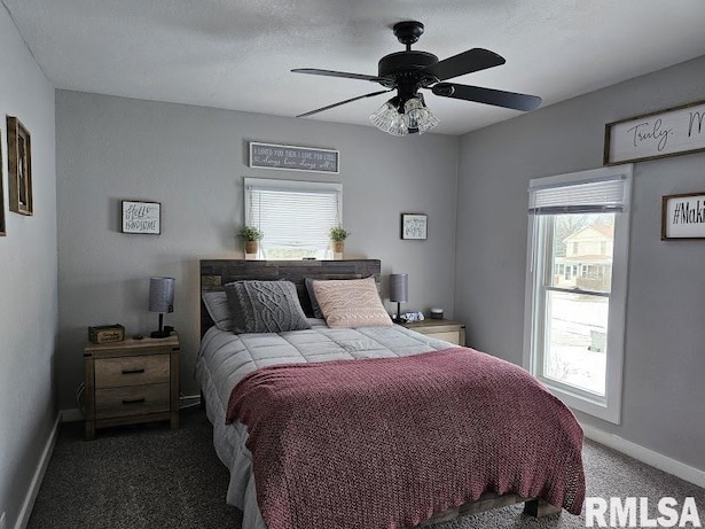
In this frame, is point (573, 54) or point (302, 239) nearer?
point (573, 54)

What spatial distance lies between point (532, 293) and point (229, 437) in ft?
9.04

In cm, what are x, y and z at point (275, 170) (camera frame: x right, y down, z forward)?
(-67, -82, 413)

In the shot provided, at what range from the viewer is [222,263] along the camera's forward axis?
3.87 meters

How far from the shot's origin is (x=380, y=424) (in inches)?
78.2

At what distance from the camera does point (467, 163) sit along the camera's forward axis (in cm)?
479

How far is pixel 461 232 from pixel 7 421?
13.1ft

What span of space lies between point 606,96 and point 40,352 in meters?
4.10

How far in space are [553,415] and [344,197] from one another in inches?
106

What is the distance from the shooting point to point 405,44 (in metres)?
2.51

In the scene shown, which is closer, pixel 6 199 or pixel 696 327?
pixel 6 199

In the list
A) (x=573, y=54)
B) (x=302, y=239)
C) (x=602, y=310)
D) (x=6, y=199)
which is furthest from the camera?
(x=302, y=239)

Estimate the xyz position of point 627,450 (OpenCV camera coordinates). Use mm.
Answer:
(1857, 1254, 3207)

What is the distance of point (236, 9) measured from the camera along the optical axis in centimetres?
226

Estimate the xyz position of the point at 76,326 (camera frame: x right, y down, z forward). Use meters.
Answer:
(-2.11, 0.47, 3.59)

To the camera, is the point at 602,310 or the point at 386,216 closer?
the point at 602,310

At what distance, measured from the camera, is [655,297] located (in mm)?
3063

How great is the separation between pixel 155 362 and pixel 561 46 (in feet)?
10.8

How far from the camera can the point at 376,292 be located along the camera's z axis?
4.09 meters

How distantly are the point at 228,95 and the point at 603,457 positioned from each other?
368cm

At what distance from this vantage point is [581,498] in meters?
2.36

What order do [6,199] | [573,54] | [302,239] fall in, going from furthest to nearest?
1. [302,239]
2. [573,54]
3. [6,199]

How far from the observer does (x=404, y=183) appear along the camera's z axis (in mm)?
4663
